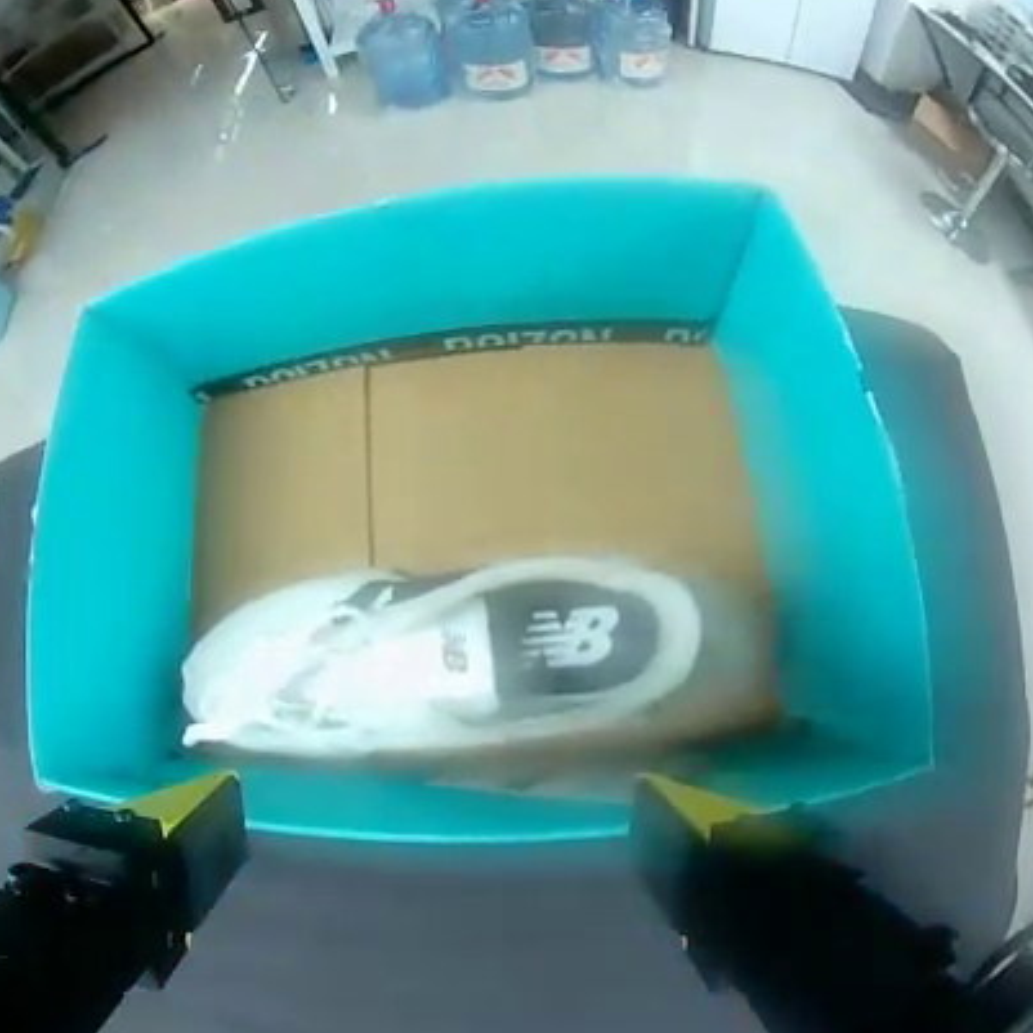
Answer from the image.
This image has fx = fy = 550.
Q: If you spun the picture half a turn, which of the shoe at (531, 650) or the shoebox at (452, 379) would sit lower in the frame?
A: the shoebox
Q: If this were one lens of a stereo pair, which would show the larger disparity between left and right images: the shoe or the shoebox?
A: the shoe
